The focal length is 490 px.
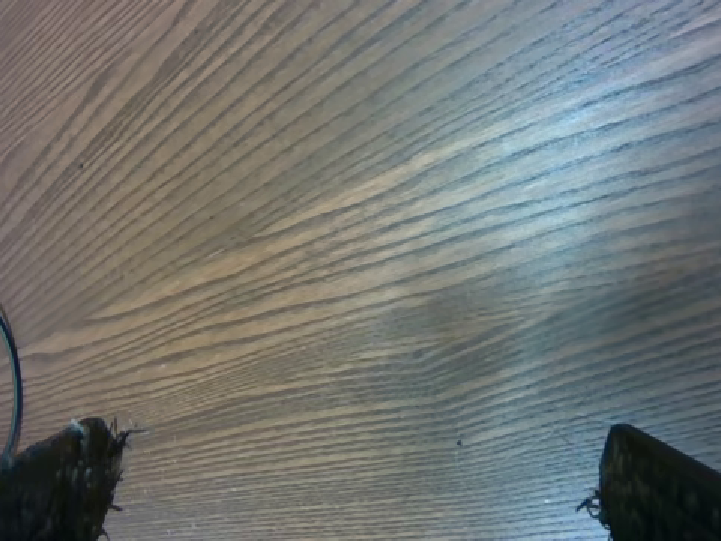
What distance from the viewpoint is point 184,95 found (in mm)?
242

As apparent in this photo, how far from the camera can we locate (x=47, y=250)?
306mm

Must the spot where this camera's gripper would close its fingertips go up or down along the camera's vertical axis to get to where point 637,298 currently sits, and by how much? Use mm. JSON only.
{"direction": "up", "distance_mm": 25}

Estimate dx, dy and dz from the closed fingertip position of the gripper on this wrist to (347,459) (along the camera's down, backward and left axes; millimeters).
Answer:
(52, -128, 7)

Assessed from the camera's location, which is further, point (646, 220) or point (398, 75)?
point (398, 75)

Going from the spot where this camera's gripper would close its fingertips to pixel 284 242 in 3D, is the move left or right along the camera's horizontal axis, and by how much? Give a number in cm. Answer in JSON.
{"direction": "left", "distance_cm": 3.6}

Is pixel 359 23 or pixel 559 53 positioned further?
pixel 359 23

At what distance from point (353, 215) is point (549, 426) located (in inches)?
4.45

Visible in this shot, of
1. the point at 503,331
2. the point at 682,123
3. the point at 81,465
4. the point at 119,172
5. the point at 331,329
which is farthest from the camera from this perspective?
the point at 119,172

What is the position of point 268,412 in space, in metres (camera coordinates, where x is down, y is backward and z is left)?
(0.070, -0.241, 0.045)

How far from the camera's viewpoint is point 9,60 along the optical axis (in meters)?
0.303

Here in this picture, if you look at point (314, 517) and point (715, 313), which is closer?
point (715, 313)

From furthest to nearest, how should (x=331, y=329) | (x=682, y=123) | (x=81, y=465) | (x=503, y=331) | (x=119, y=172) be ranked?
1. (x=119, y=172)
2. (x=331, y=329)
3. (x=503, y=331)
4. (x=682, y=123)
5. (x=81, y=465)

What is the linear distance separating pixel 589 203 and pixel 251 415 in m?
0.183

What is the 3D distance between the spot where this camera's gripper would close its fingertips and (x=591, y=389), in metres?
0.113

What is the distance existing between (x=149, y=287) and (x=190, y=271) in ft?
0.108

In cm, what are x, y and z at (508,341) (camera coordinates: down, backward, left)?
(2.7, -18.4, -5.6)

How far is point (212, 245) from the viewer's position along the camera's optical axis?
245 mm

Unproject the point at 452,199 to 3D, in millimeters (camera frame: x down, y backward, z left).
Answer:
(-28, -188, -36)

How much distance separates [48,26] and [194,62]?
0.117 metres

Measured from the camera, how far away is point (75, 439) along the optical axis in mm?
82

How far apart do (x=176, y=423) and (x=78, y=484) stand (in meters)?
0.205

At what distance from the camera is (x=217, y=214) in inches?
9.48

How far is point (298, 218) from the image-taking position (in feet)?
0.723

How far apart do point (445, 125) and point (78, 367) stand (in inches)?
10.48

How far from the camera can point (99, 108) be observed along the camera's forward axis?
0.271 meters

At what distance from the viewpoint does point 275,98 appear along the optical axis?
8.61 inches
